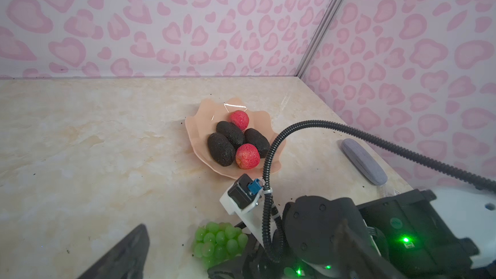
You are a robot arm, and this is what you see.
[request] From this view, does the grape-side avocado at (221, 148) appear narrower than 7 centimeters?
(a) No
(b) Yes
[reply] (b)
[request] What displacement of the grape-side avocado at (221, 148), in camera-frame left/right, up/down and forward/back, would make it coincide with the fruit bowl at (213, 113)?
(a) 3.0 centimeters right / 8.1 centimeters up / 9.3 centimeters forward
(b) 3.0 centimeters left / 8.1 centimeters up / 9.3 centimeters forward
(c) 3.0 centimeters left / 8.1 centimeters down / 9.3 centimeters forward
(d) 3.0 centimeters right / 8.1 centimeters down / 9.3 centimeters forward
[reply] (b)
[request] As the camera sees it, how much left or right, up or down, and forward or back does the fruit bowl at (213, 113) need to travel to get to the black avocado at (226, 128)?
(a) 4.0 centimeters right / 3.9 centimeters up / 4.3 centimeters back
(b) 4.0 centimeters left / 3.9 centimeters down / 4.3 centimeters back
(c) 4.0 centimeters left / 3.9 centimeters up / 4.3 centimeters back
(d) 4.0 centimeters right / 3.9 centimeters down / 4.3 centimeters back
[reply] (d)
